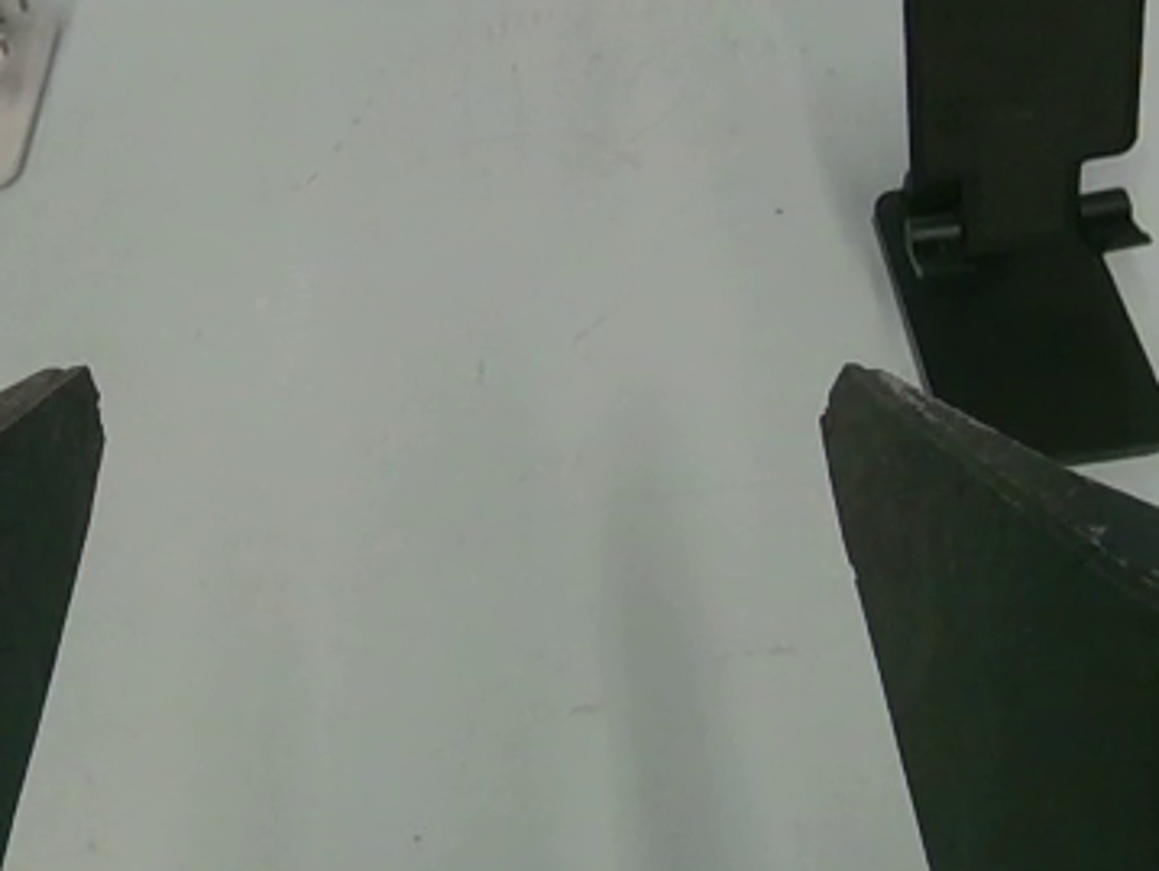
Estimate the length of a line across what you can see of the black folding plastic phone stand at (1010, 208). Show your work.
Real size ≈ 8.8 cm
Edges: (875, 217), (1127, 202)
Apparent size = √((1127 − 875)² + (217 − 202)²) = 252 px
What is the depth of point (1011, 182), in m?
0.39
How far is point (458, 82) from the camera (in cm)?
55.5
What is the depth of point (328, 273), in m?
0.51
